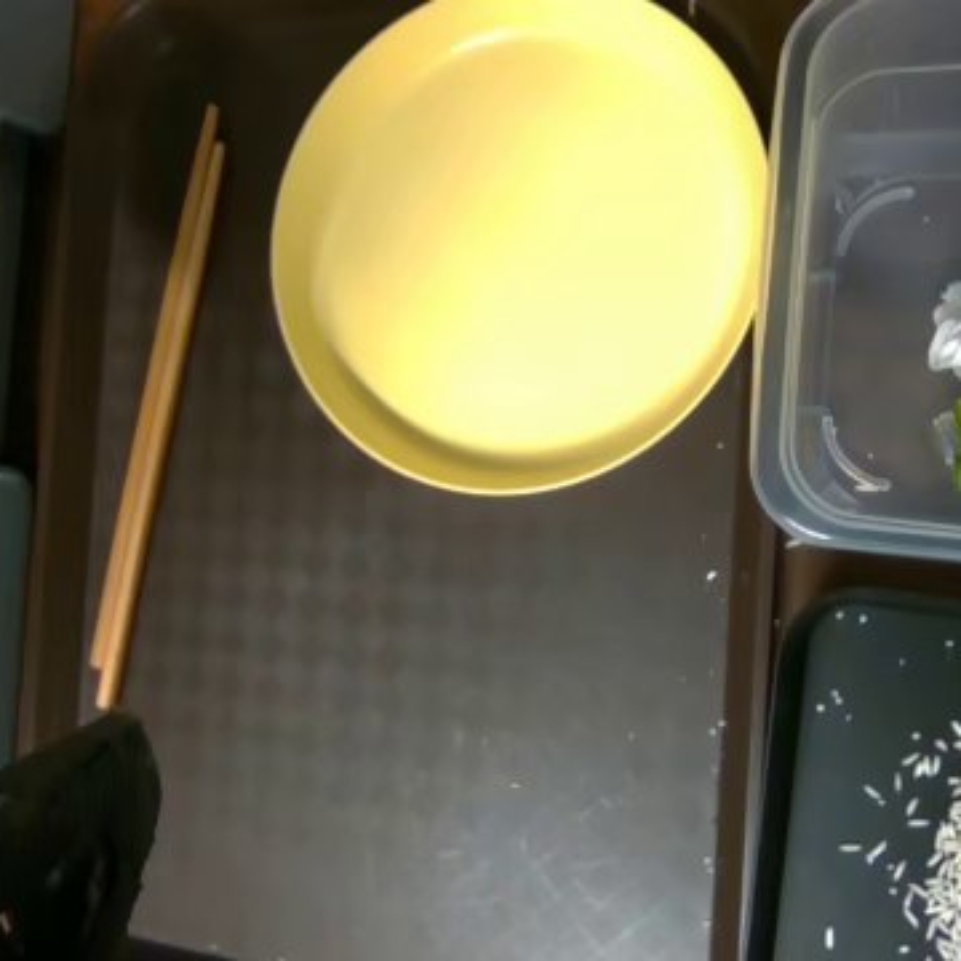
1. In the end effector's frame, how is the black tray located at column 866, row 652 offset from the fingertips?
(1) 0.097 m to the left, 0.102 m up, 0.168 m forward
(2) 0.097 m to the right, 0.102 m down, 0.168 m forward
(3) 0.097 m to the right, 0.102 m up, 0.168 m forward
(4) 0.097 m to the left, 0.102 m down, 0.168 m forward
(2) 0.097 m to the right, 0.102 m down, 0.168 m forward
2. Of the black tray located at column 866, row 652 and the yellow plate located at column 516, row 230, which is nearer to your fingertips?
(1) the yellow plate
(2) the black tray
(2) the black tray
